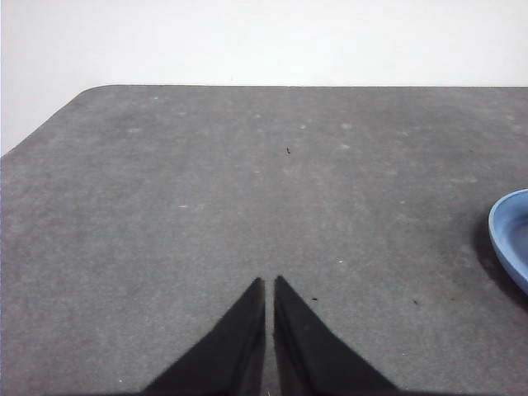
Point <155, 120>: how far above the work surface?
Approx. 0.000 m.
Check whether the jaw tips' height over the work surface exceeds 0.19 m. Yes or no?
No.
